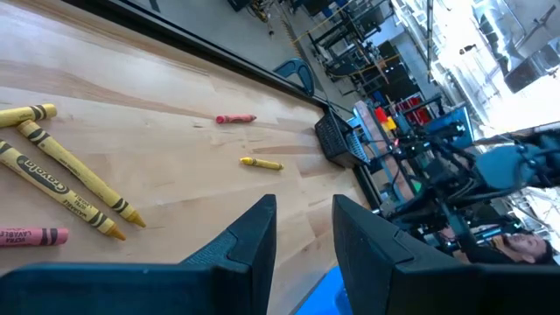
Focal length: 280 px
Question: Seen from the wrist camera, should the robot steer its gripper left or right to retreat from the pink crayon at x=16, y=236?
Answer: right

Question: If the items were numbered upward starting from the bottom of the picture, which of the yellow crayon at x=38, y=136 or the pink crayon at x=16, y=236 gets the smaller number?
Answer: the pink crayon

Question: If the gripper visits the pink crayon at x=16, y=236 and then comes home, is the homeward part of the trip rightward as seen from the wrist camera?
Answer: yes

